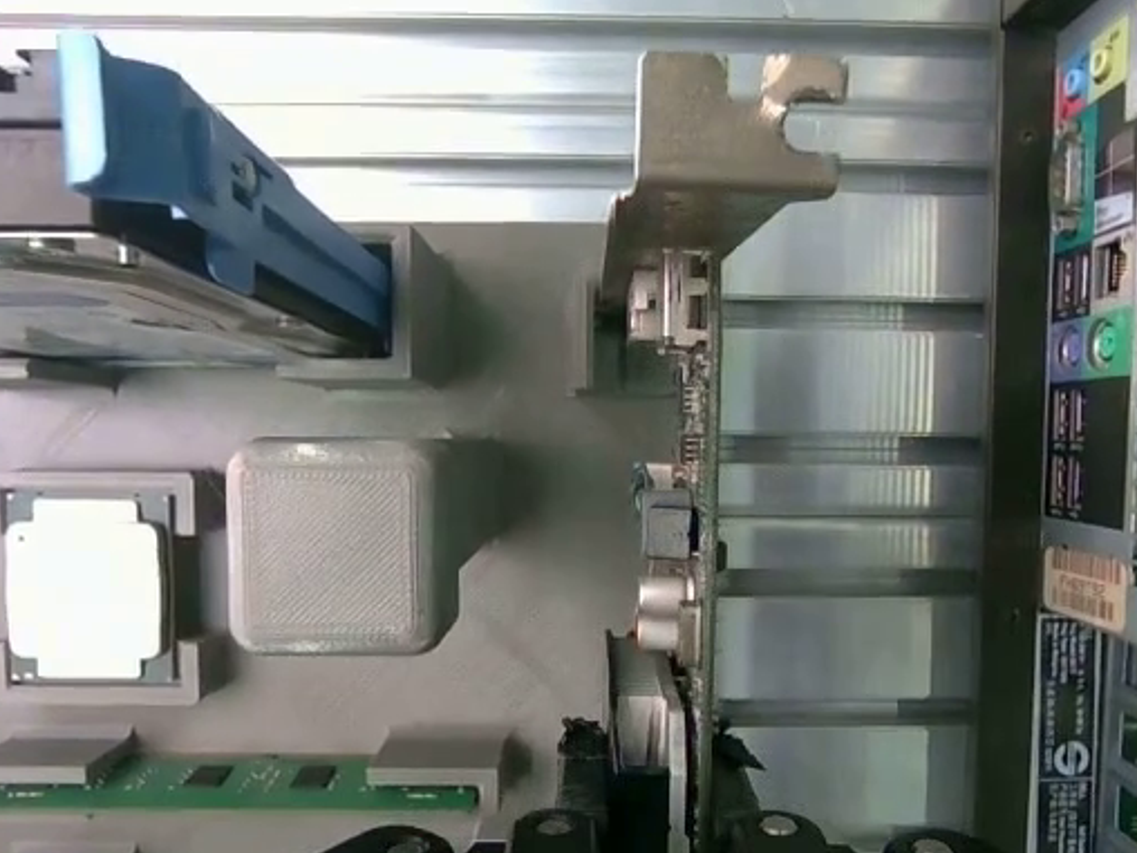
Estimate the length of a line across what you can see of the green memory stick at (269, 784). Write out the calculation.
Actual size ≈ 11.2 cm
Endpoints: (57, 784), (466, 784)
Apparent size = 466 - 57 = 409 px
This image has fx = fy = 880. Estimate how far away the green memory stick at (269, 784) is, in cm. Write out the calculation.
Depth = focal length · actual size / apparent size = 880 · 11.2 / 409 = 24.1 cm
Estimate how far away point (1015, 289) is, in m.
0.242
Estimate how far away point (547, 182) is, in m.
0.257
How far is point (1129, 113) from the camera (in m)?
0.207
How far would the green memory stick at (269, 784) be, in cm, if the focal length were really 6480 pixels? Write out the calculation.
Depth = focal length · actual size / apparent size = 6480 · 11.2 / 409 = 177.4 cm
